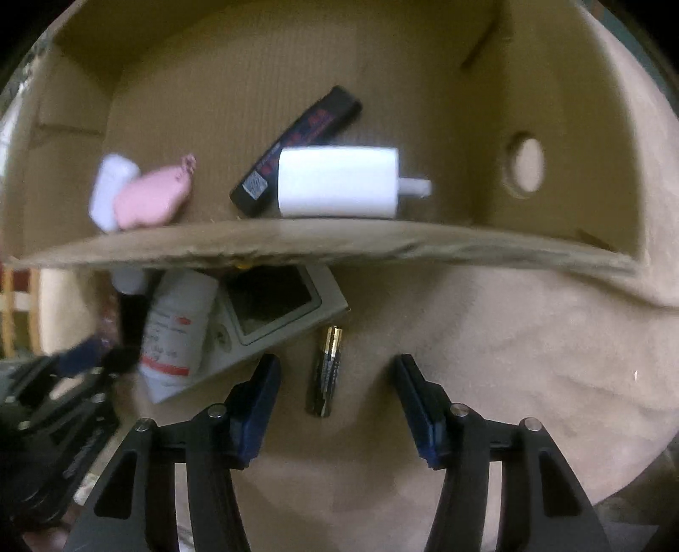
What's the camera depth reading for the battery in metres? Roughly 0.111 m.
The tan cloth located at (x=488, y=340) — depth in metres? Roughly 0.105 m.
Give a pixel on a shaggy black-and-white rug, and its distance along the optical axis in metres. I can't see the shaggy black-and-white rug here.
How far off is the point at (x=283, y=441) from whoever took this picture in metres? Roughly 0.113 m.
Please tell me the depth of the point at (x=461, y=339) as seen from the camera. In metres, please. Roughly 0.106 m.
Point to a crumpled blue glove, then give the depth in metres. I can't answer that: there isn't a crumpled blue glove in the photo.
